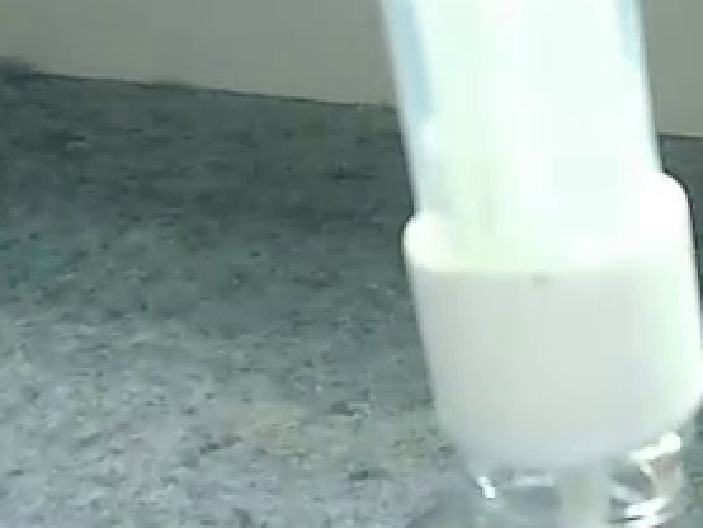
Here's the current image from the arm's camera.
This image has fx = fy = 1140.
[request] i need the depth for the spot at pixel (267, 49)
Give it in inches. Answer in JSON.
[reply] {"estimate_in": 18.8}
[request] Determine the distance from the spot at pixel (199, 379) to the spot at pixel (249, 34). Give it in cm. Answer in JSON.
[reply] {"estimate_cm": 18.8}
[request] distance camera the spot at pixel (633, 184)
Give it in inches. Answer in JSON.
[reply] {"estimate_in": 3.0}
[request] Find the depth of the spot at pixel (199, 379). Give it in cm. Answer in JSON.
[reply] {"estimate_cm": 33.1}
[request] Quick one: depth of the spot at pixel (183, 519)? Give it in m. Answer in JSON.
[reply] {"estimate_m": 0.286}
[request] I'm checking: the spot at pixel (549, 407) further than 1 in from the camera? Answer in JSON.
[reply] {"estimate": true}
